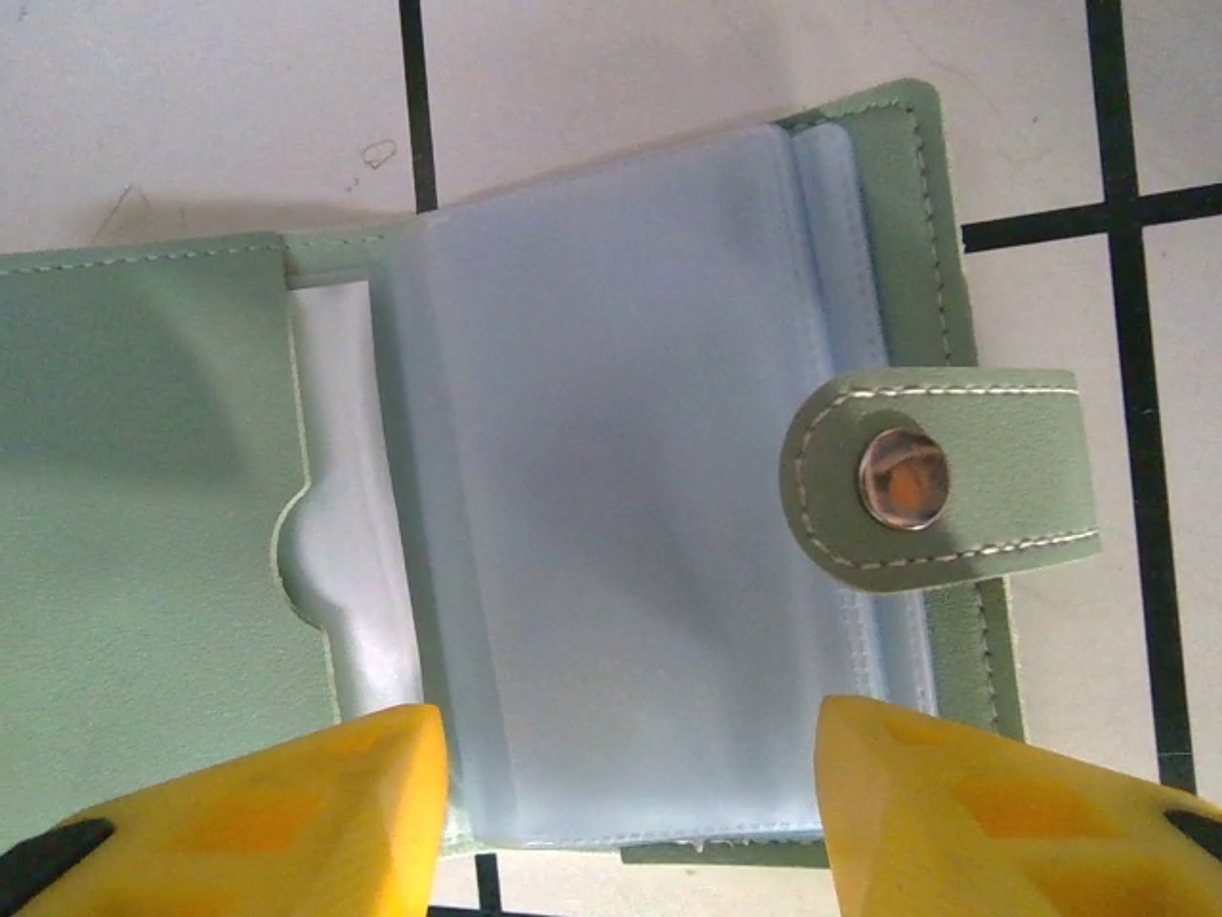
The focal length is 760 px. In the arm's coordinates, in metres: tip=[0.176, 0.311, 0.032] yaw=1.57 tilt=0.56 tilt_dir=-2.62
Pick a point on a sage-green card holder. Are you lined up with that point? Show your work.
Sage-green card holder: at (172, 495)
Spot straight below the gripper: (657, 708)
Gap right in the picture ≈ -0.077 m
Gap up in the picture ≈ 0.031 m
Picture right, in the arm's axes = (cos(yaw), sin(yaw)) = (cos(1.57), sin(1.57)) = (0.001, 1.000)
Picture up, in the arm's axes = (-sin(yaw), cos(yaw)) = (-1.000, 0.001)
Move = gap right × picture right + gap up × picture up = -0.077 × (0.001, 1.000) + 0.031 × (-1.000, 0.001) = (-0.031, -0.077) m
Goal = tip + move = (0.176, 0.311) + (-0.031, -0.077) = (0.145, 0.234) m
Distance to move = √((-0.031)² + (-0.077)²) = 0.083 m
Lined up (within 0.02 m)? 0.083 ≥ 0.02, so no
